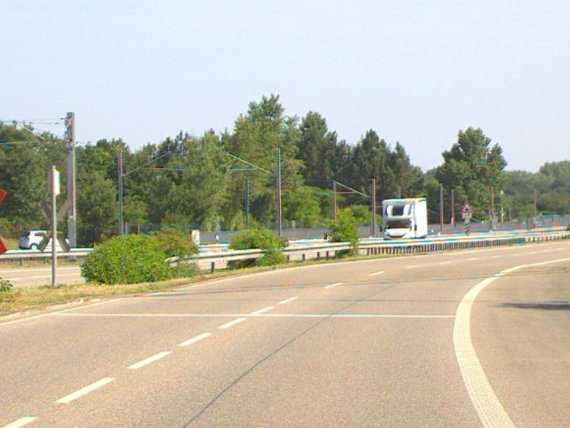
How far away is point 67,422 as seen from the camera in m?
20.7

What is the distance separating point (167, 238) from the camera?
74.1m

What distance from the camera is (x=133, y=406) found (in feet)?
74.0

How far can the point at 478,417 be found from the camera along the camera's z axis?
21670 mm

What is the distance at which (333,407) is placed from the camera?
2273 centimetres

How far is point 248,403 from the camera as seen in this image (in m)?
23.1

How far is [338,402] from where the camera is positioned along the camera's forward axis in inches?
912

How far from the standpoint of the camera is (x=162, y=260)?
7275cm

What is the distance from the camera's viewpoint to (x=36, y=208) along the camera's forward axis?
51.1 meters
